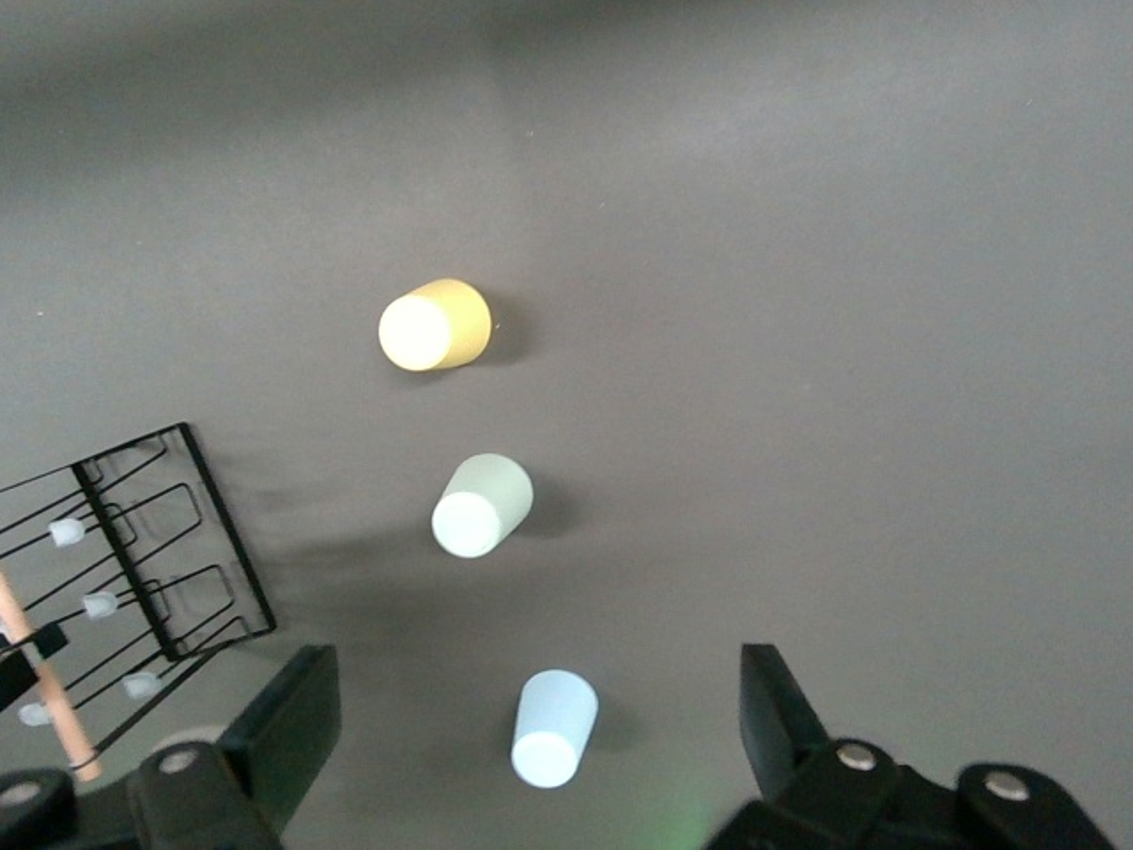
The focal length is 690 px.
How wide do my fingers need to spread to hold the blue cup located at (x=553, y=726)? Side to side, the width of the blue cup located at (x=553, y=726) is about 0.069 m.
I want to know how far the blue cup located at (x=553, y=726) is from the camera. From where the picture was taken, the blue cup located at (x=553, y=726) is about 0.599 m away.
From end to end, how long is the blue cup located at (x=553, y=726)? The estimate for the length of the blue cup located at (x=553, y=726) is 0.105 m.
